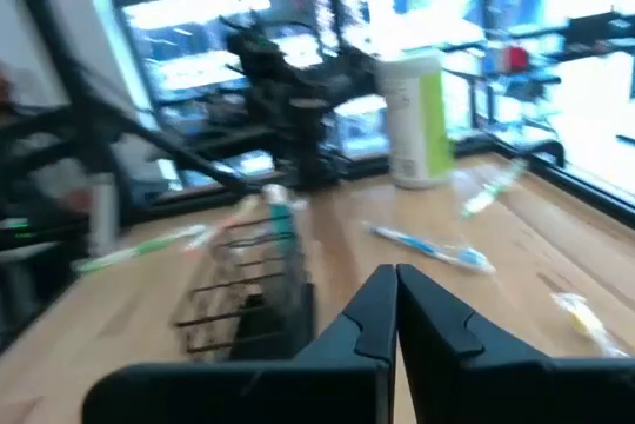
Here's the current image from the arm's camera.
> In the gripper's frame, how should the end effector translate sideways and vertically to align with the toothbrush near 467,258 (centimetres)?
right: 10.0 and down: 13.6
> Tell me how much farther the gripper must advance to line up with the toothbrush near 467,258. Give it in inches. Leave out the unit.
10.6
